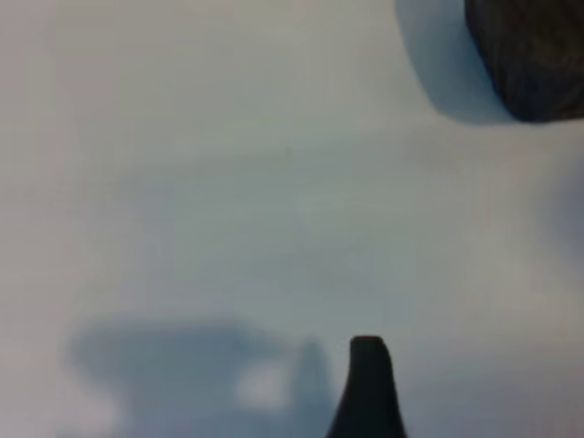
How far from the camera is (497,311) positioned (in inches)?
11.39

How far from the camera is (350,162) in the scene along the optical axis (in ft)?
1.130

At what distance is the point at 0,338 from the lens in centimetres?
29.6

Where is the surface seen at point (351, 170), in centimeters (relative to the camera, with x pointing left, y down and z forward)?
(-4.3, -3.5, 34.1)

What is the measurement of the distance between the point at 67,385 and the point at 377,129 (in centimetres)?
26.4

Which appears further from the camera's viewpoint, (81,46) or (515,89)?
(81,46)

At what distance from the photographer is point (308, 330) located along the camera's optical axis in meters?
0.289

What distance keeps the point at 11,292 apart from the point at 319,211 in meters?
0.203

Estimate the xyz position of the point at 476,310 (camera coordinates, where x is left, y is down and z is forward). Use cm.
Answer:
(-11.1, 5.5, 29.0)

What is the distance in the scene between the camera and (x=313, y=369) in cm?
27.8

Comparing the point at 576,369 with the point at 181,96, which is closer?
the point at 576,369

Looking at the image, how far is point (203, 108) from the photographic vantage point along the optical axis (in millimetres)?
374

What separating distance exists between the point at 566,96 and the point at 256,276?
0.232m

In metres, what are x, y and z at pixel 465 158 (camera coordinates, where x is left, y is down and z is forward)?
(-0.125, -0.043, 0.342)

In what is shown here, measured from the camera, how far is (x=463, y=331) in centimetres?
28.4

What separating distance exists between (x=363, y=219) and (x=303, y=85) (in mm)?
128

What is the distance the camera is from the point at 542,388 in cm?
26.8

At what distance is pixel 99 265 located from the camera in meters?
0.315

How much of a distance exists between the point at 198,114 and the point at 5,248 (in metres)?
0.163

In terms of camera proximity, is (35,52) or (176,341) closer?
(176,341)

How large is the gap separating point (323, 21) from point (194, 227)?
22.1cm
